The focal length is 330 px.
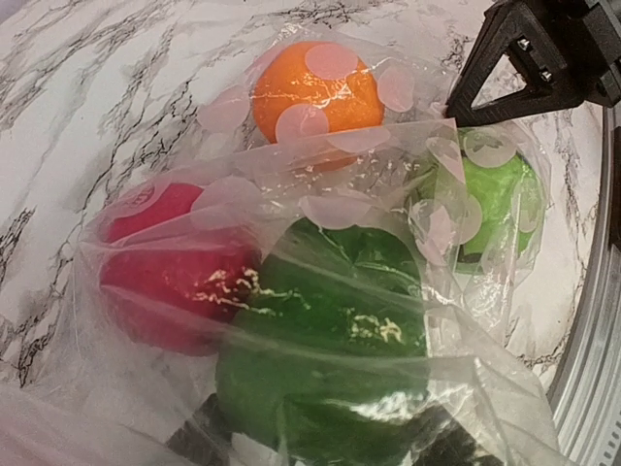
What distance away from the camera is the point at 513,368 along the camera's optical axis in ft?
0.590

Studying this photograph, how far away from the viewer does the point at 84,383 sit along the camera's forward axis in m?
0.148

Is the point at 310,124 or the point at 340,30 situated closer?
the point at 310,124

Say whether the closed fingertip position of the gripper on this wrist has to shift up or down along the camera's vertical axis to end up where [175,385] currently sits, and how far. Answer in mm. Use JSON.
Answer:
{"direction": "down", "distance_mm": 25}

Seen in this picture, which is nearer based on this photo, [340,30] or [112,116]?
[112,116]

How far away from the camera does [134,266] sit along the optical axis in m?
0.108

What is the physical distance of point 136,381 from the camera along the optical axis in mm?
153

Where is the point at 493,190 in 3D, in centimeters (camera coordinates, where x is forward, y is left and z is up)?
(13.7, -8.2, 2.3)

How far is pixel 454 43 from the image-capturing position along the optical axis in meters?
0.279

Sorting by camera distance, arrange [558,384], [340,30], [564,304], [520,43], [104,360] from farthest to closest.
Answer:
[340,30] → [564,304] → [558,384] → [104,360] → [520,43]

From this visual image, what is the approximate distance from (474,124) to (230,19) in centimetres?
22.8

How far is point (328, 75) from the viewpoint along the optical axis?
142 mm

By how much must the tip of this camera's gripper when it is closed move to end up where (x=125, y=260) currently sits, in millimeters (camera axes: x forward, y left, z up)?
(17, 74, 45)

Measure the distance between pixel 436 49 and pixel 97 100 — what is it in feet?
1.003

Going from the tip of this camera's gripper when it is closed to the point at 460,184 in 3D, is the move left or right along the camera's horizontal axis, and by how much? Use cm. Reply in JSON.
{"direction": "right", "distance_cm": 6.0}

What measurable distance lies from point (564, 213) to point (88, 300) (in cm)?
37.0

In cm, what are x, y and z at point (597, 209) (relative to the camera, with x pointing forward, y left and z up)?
(24.6, -28.4, 3.1)

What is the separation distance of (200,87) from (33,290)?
186mm

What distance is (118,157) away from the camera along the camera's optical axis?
0.192 meters

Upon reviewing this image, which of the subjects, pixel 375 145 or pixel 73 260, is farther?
pixel 73 260

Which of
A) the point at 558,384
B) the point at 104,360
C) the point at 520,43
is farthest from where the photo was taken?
the point at 558,384

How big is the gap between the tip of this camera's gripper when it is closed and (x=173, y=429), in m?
0.110

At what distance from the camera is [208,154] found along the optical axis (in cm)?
20.1

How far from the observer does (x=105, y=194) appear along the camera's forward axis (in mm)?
183

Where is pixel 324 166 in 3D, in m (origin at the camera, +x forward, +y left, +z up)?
(0.142, -0.003, 0.032)

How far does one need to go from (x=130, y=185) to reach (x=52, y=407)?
153 millimetres

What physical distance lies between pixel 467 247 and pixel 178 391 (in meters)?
0.165
